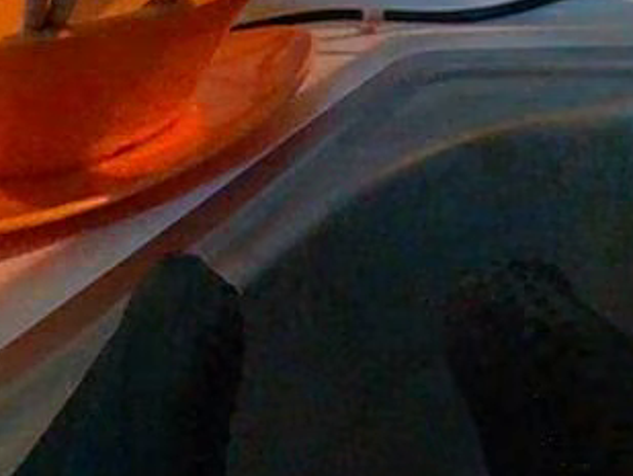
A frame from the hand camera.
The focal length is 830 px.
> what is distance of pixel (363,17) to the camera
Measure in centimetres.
40.3 centimetres
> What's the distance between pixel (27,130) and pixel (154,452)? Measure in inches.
8.5 inches
